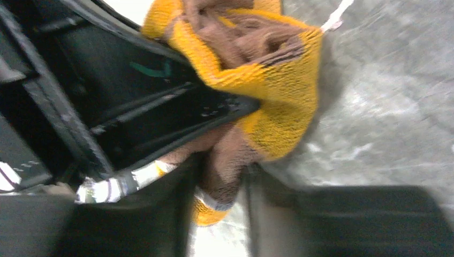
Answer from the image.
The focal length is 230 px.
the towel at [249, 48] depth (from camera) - 9.1 centimeters
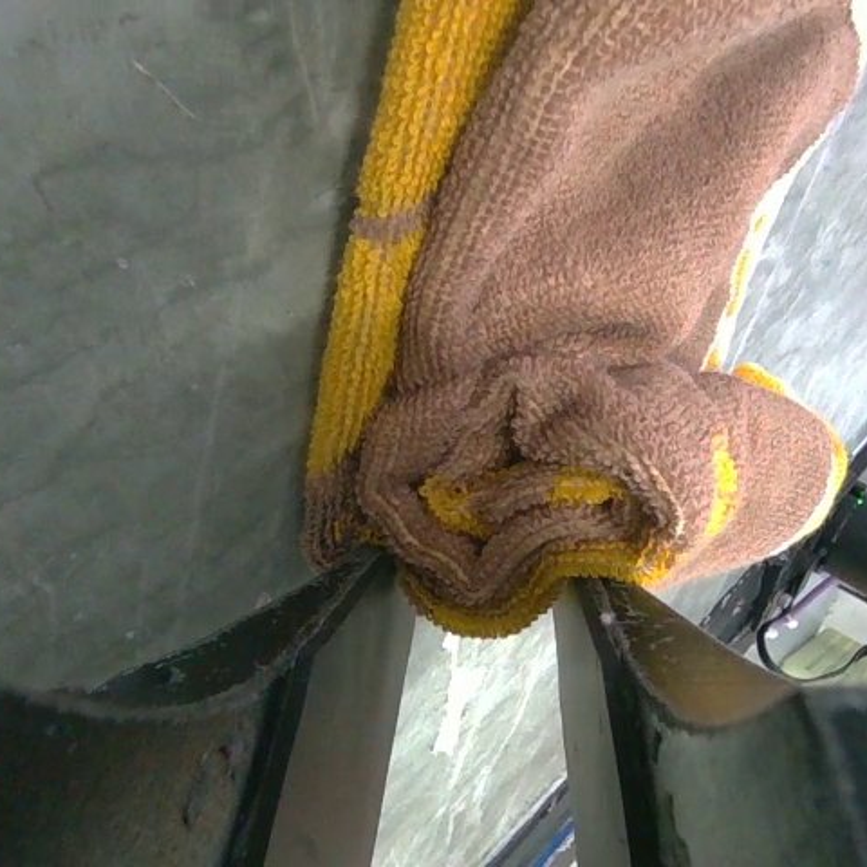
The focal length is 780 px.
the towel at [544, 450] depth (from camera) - 12.0 centimeters
